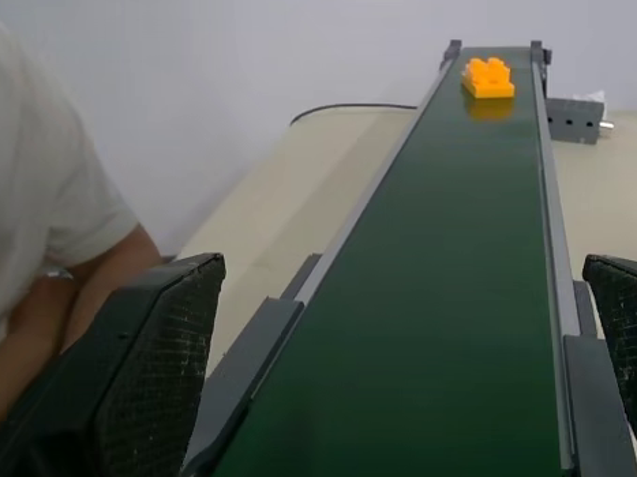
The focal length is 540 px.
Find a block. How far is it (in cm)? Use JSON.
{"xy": [489, 75], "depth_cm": 45.4}
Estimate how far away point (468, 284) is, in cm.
18.9
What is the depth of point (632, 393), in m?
0.089
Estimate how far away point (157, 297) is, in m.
0.076
